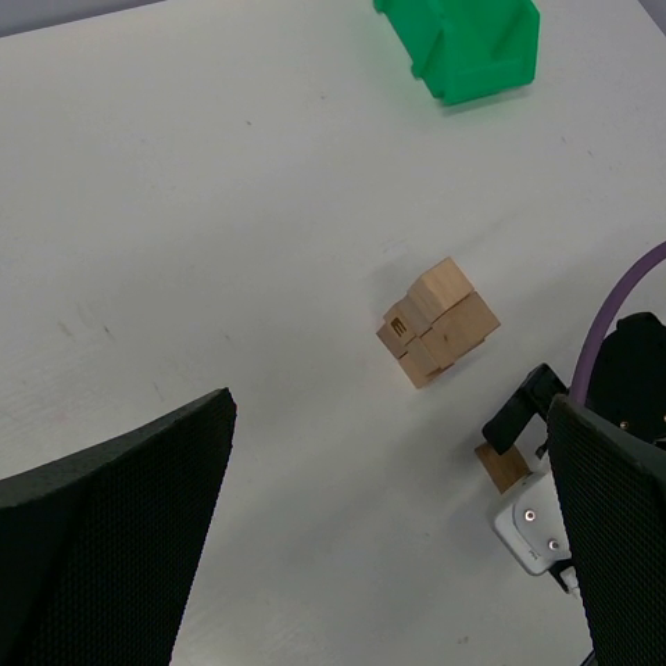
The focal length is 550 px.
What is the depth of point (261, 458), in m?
0.411
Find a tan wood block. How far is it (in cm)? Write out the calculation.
Location: (443, 285)
Opposite edges: (417, 306), (462, 272)
Span in pixels = √((462 − 417)² + (306 − 272)²) = 56 px
True span ≈ 3.9 cm
Depth = focal length × true span / span in pixels = 550 × 3.9 / 56 = 38.3 cm
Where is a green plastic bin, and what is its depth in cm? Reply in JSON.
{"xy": [483, 38], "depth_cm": 60.8}
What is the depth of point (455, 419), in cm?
47.3
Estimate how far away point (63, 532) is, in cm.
7.7
